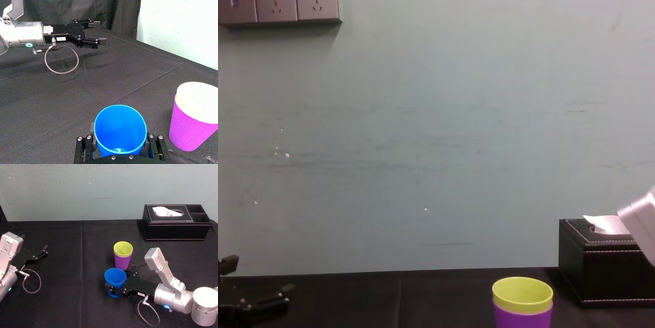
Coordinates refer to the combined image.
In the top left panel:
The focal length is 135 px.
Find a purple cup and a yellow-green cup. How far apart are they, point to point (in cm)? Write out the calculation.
Purple cup: at (189, 131), depth ≈ 17.2 cm
Yellow-green cup: at (199, 103), depth ≈ 16.0 cm
Offset in the image plane ≈ 3.9 cm
Depth offset = 17.2 - 16.0 = 1.2 cm
Straight-line distance = √(offset in the image plane² + depth offset²) = √(3.9² + 1.2²) = 4.1 cm
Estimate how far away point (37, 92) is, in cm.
33.6
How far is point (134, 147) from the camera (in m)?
0.18
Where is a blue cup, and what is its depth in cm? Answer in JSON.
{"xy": [120, 129], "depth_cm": 18.5}
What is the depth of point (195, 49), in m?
0.66
